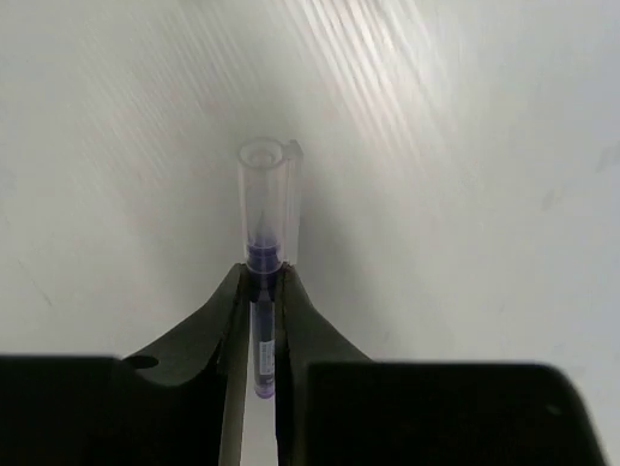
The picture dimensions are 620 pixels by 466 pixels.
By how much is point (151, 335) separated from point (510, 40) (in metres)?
0.250

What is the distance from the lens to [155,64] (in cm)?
23.2

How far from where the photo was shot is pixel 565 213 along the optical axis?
253 millimetres

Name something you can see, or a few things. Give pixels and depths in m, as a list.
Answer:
- thin dark blue pen [264, 228]: 0.137 m

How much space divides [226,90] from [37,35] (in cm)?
10.0

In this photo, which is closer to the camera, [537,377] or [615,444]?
[537,377]

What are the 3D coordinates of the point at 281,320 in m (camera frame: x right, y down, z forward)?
(-0.006, 0.018, 0.099)

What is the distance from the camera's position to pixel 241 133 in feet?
0.793

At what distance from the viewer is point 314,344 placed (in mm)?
86

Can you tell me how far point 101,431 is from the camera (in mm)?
34

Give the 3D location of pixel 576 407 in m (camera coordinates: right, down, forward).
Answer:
(0.018, 0.012, 0.034)

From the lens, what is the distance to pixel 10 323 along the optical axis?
0.276m

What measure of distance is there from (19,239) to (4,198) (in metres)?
0.025

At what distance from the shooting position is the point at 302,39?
0.228 meters

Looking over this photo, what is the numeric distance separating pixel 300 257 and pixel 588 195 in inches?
6.07

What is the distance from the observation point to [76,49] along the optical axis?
0.754 feet

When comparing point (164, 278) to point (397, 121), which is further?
point (164, 278)

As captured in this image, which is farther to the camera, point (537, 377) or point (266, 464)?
point (266, 464)
